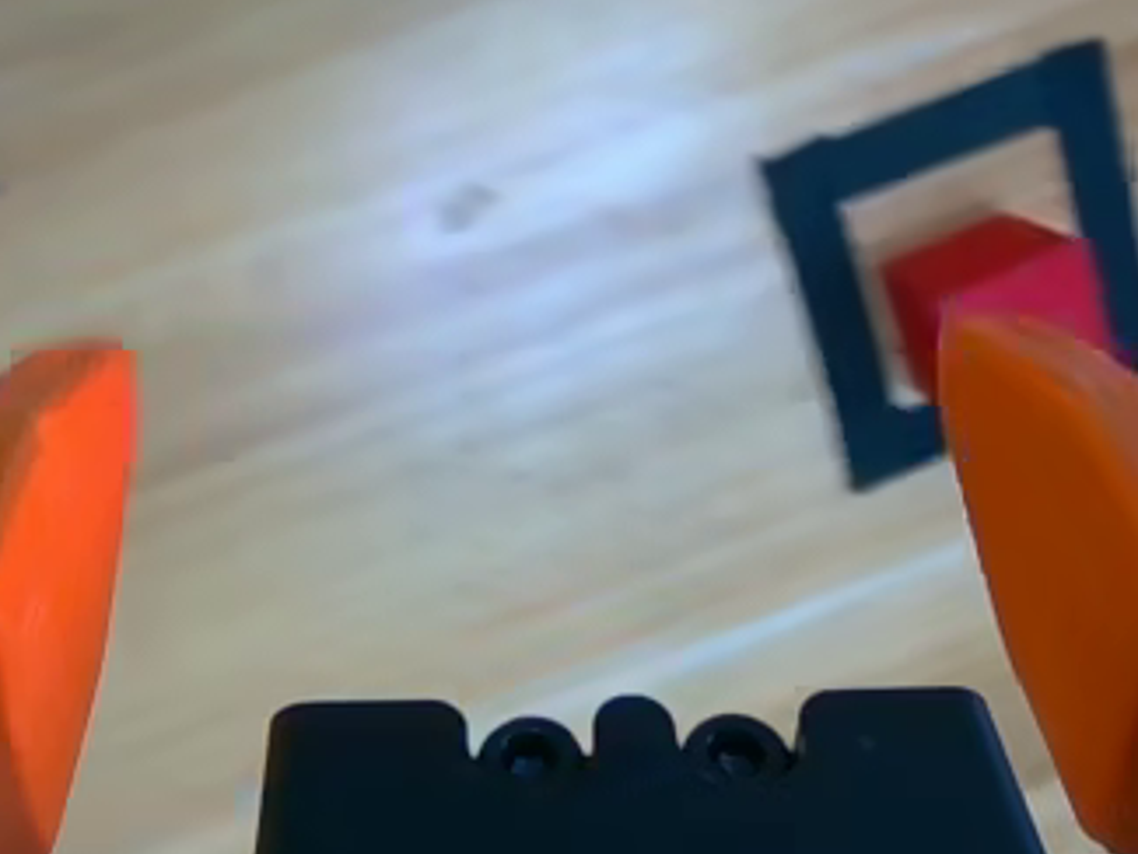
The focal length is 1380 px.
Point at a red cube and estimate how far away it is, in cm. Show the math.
Position in the image: (1006, 267)
Opposite edges: (897, 323), (1094, 272)
Span in the image = √((1094 − 897)² + (323 − 272)²) = 203 px
Real span ≈ 5.1 cm
Distance = focal length × real span ÷ span in the image = 1380 × 5.1 ÷ 203 = 34.7 cm
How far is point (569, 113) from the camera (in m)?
0.361
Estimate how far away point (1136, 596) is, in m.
0.102
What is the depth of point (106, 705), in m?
0.384
